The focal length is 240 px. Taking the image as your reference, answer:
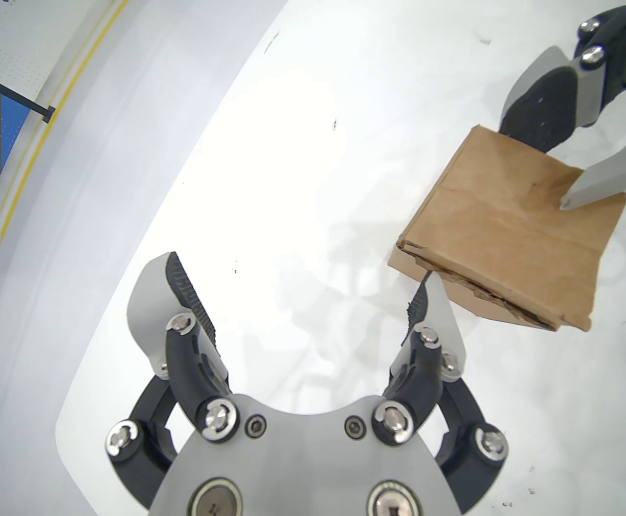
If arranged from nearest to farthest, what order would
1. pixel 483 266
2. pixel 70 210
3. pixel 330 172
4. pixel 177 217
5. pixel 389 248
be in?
1. pixel 483 266
2. pixel 389 248
3. pixel 330 172
4. pixel 177 217
5. pixel 70 210

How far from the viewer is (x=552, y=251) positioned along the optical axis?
9.9cm

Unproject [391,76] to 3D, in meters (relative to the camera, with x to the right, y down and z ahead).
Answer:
(0.085, -0.181, 0.218)

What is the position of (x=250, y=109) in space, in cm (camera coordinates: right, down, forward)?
(-6.1, -17.4, 25.9)

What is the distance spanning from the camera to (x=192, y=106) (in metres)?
1.197

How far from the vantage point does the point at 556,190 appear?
105 mm

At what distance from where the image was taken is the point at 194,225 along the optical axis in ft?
0.854

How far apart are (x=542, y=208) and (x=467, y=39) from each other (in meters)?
0.213

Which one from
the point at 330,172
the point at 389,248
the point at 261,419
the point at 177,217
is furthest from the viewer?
the point at 177,217

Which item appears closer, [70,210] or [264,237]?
[264,237]

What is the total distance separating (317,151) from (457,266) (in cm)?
17.6

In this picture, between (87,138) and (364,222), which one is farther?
(87,138)

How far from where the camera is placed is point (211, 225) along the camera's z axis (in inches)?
10.01

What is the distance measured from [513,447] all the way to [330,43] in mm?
406

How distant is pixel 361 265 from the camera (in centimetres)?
20.6

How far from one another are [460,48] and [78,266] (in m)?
1.813

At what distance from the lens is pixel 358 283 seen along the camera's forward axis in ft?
0.672

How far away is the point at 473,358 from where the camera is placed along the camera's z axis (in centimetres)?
17.4

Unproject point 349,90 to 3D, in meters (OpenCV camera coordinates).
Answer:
(0.045, -0.174, 0.229)

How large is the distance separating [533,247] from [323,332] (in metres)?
0.154

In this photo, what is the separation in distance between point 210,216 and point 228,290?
0.086 m

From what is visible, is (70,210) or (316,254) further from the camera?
(70,210)

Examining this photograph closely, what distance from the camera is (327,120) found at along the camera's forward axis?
0.760 ft
